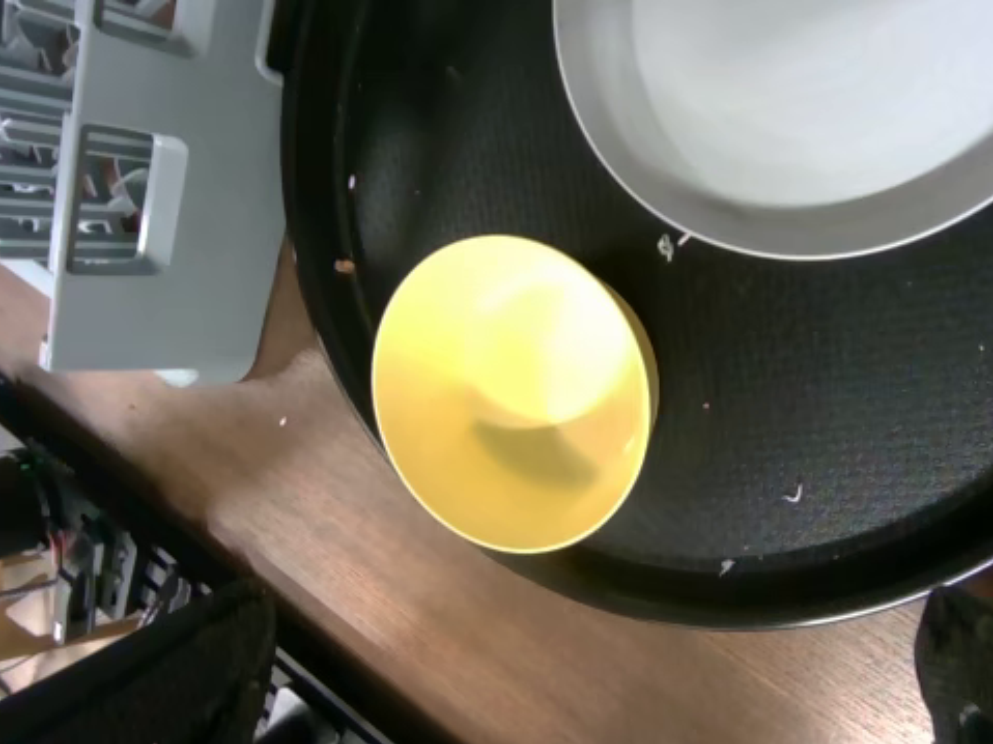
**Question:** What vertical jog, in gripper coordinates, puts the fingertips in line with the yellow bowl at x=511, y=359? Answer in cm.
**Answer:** Move the gripper 4.9 centimeters down.

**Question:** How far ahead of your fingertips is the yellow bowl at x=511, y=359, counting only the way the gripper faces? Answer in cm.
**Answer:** Something like 20.3 centimeters.

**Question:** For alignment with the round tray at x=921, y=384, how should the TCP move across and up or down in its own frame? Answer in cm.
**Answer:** Move 11.7 centimeters to the right and 3.2 centimeters down.

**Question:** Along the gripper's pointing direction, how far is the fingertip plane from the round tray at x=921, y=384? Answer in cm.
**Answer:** Looks like 14.4 centimeters.

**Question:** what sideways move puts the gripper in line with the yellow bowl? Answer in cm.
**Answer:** Best guess: 3.7 centimeters to the left.

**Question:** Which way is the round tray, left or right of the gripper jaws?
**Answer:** For the round tray, it's right.

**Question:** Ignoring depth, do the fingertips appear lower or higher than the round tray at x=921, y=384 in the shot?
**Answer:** The fingertips are lower in the shot.

